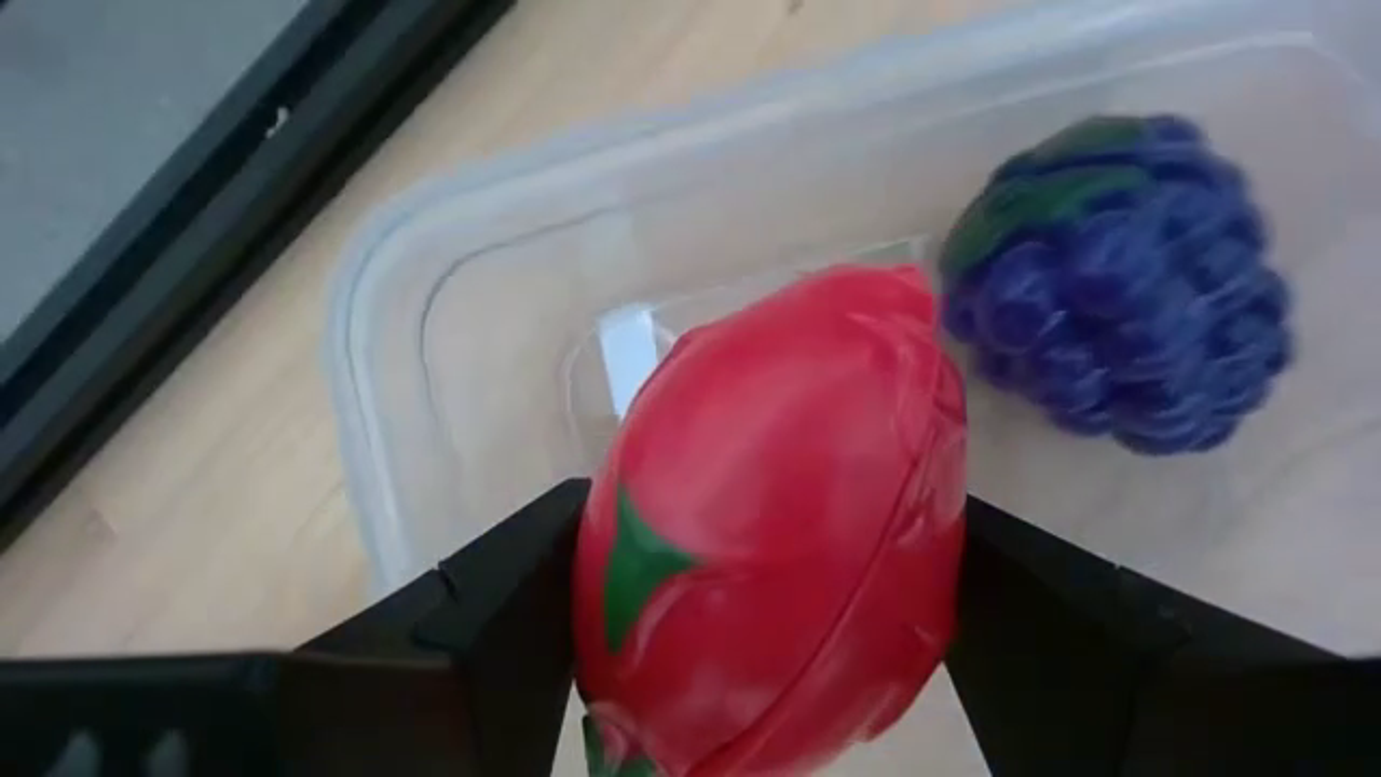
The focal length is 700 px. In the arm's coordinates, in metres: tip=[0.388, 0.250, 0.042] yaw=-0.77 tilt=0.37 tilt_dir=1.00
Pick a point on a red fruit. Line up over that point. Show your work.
Red fruit: at (771, 519)
Where the gripper would land: (760, 517)
Error right in the picture: about 0.002 m
Error up in the picture: about 0.006 m
Picture right, in the arm's axes = (cos(yaw), sin(yaw)) = (cos(-0.77), sin(-0.77)) = (0.718, -0.696)
Picture up, in the arm's axes = (-sin(yaw), cos(yaw)) = (0.696, 0.718)
Move = error right * picture right + error up * picture up = 0.002 * (0.718, -0.696) + 0.006 * (0.696, 0.718) = (0.006, 0.003) m
Target = tip + move = (0.388, 0.250) + (0.006, 0.003) = (0.394, 0.253) m
Distance to move = sqrt(0.006^2 + 0.003^2) = 0.007 m
Lined up before moving (within 0.02 m)? 0.007 < 0.02, so yes
